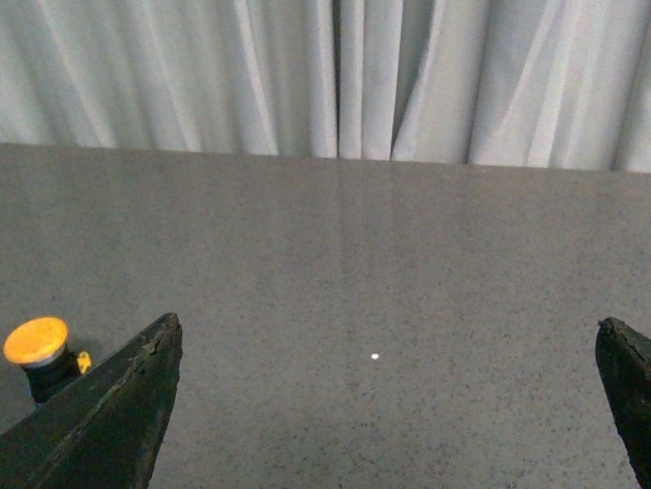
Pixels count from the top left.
Query: Estimate how much forward motion is left before the fingertips draw level with the yellow button near [37, 338].
Result: 166 millimeters
Query: The yellow button near [37, 338] — how much sideways and how much up or down to line up?
Result: 213 millimeters left, 162 millimeters down
